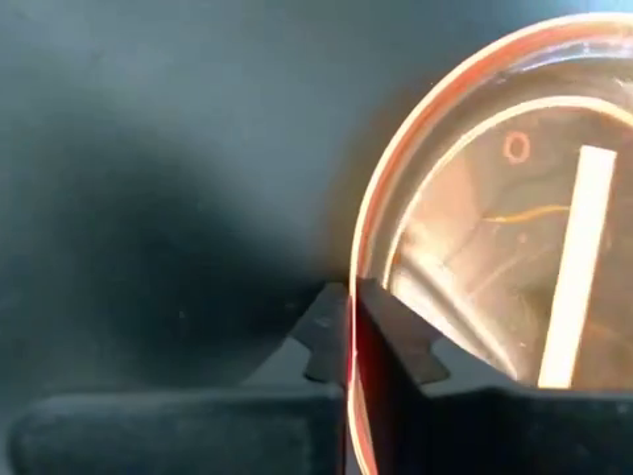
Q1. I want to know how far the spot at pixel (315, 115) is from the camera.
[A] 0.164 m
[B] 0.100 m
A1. B

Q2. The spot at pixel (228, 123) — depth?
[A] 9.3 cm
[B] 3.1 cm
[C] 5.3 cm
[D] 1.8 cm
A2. A

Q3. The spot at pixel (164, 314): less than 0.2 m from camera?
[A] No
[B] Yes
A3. B

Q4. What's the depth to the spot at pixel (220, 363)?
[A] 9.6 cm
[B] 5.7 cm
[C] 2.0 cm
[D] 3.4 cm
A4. A

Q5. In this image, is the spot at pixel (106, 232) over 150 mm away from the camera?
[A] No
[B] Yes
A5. A

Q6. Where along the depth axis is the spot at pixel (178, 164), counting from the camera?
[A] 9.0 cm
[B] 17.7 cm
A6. A

